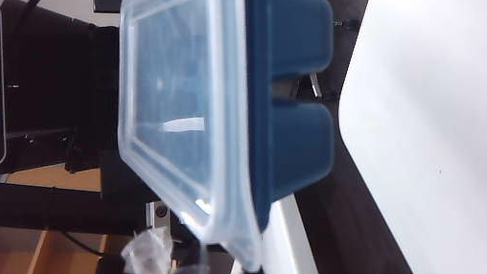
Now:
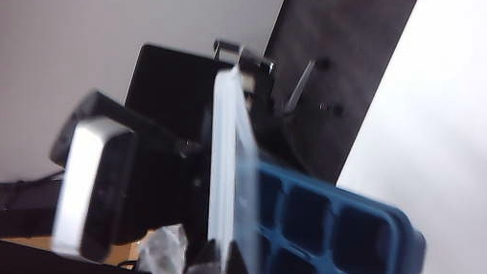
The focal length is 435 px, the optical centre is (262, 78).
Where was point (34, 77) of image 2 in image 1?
hidden
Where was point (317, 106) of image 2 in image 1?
[333, 25]
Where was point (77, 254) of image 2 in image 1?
moved
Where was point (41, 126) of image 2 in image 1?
hidden
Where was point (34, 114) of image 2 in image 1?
hidden
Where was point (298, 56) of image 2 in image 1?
out of view
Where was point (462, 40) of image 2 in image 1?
out of view
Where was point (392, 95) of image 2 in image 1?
out of view
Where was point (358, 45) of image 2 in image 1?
out of view
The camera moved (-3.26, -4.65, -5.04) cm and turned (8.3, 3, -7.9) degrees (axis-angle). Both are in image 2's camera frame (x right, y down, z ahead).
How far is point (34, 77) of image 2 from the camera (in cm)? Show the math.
Same point in image 1: hidden, so can't triangulate
Depth ≈ 249.2 cm
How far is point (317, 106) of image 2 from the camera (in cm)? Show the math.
Same point in image 1: (333, 25)
Lens distortion: small
Corrected for the turn = (333, 25) rotated by (-8.3, -3, 7.9) degrees = (312, 97)
Parallax in y = 97 − 106 = -9 px, too small to triangulate
Depth ≈ 203.3 cm
